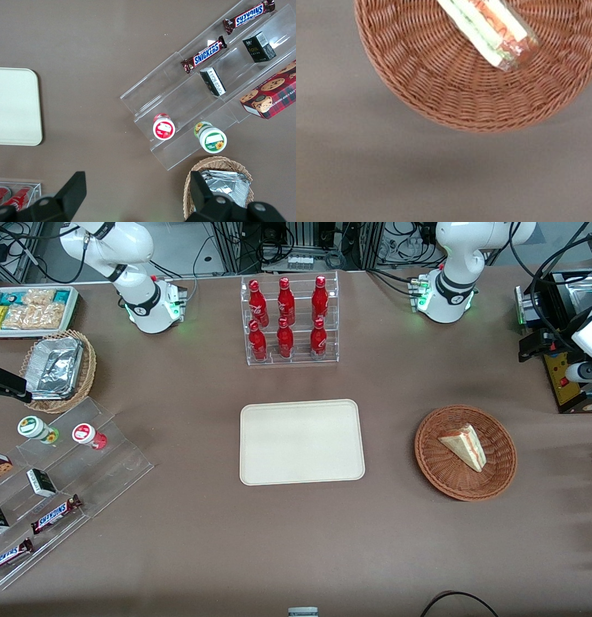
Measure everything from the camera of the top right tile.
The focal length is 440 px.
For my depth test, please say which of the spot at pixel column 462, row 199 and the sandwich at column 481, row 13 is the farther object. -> The spot at pixel column 462, row 199
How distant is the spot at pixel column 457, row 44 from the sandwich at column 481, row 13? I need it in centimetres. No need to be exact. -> 10 cm
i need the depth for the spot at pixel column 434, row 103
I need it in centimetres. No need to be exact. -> 55 cm
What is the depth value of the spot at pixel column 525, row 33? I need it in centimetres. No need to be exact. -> 43 cm
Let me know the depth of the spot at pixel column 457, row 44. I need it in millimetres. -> 556 mm
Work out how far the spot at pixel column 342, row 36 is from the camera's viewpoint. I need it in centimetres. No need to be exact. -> 58 cm
